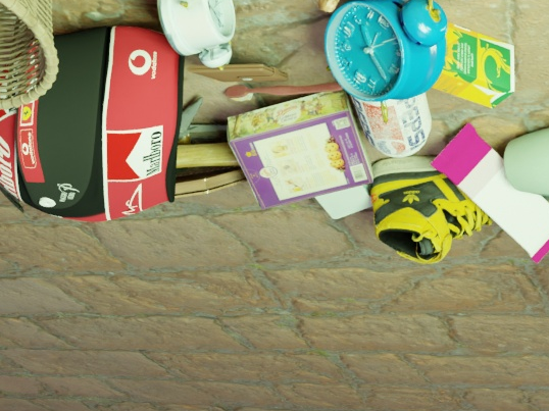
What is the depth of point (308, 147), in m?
1.11
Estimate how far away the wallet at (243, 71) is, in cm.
104.7
